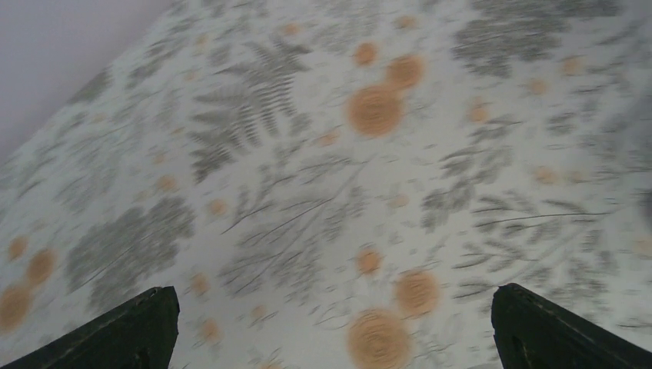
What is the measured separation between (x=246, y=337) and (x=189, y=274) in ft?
0.228

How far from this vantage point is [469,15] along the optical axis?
0.903 ft

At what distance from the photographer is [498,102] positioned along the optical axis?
24.9 cm

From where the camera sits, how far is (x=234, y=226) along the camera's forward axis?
10.57 inches

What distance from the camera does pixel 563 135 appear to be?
0.231 meters

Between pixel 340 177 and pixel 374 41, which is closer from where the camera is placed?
pixel 340 177

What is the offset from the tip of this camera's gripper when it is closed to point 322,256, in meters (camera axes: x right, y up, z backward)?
(-0.005, -0.019, -0.150)

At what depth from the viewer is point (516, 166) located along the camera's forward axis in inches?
9.16

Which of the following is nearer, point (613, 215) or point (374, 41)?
point (613, 215)

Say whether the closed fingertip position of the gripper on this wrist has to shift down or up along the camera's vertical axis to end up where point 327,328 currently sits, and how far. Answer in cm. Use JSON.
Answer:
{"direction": "down", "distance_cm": 6.6}

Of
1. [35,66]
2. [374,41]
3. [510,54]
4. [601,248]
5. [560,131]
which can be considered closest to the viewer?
[601,248]

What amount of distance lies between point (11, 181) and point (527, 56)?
49.8cm

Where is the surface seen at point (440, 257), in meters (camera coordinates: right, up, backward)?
(0.078, -0.050, -0.227)

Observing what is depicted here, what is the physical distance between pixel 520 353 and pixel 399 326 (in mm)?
149

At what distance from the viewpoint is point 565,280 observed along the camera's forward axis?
20.6 cm

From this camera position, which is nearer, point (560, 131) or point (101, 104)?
point (560, 131)

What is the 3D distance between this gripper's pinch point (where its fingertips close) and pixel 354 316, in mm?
146

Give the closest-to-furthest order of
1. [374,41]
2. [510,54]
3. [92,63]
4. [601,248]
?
[601,248] < [510,54] < [374,41] < [92,63]

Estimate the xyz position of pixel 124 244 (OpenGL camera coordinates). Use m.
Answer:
(-0.176, -0.053, -0.287)

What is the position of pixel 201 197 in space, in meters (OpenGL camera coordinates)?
(-0.108, -0.012, -0.284)

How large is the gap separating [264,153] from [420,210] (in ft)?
0.443

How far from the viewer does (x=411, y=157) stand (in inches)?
9.91

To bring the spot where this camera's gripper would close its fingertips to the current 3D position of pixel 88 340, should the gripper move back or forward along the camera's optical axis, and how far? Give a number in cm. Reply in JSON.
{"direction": "back", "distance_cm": 3.2}

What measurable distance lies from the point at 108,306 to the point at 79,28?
27.1cm

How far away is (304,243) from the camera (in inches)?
9.90

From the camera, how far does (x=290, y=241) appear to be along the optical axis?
0.254 meters

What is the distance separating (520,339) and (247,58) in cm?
30.9
